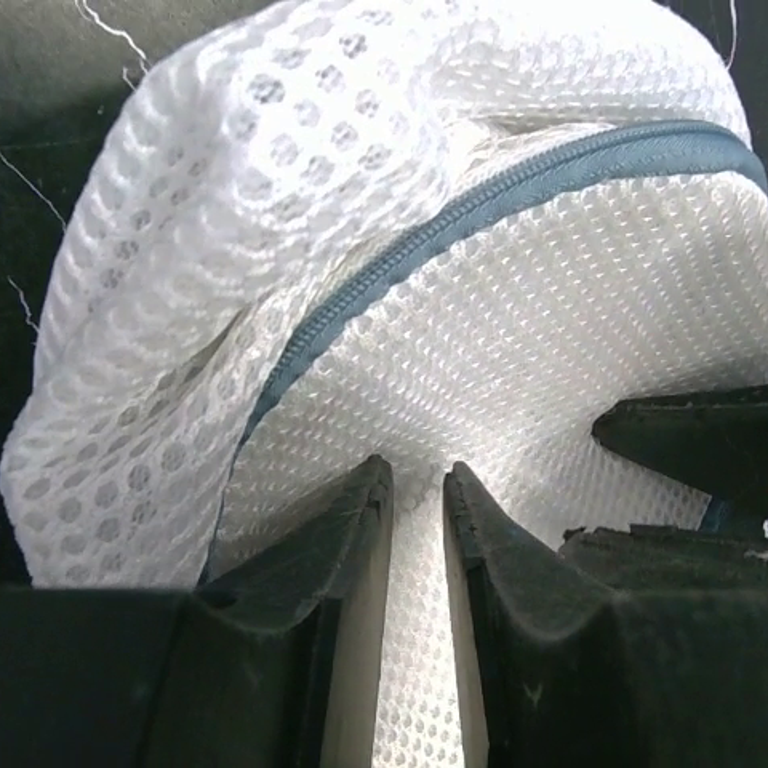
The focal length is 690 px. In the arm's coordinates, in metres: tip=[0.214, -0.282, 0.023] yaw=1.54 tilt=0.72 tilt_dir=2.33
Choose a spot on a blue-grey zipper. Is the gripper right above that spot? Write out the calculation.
Blue-grey zipper: pixel (479, 200)
Spot straight below the gripper: (413, 472)
Error right in the picture ≈ -0.007 m (measured parallel to the ground, though from here the point appears right of the landing spot)
Error up in the picture ≈ 0.060 m
Picture right, in the arm's axes = (cos(yaw), sin(yaw)) = (cos(1.54), sin(1.54)) = (0.031, 1.000)
Picture up, in the arm's axes = (-sin(yaw), cos(yaw)) = (-1.000, 0.031)
Move = error right * picture right + error up * picture up = -0.007 * (0.031, 1.000) + 0.060 * (-1.000, 0.031) = (-0.060, -0.005) m
Target = tip + move = (0.214, -0.282) + (-0.060, -0.005) = (0.154, -0.287) m
Length of the move = sqrt((-0.060)^2 + (-0.005)^2) = 0.060 m
Lined up (within 0.02 m)? 0.060 >= 0.02, so no
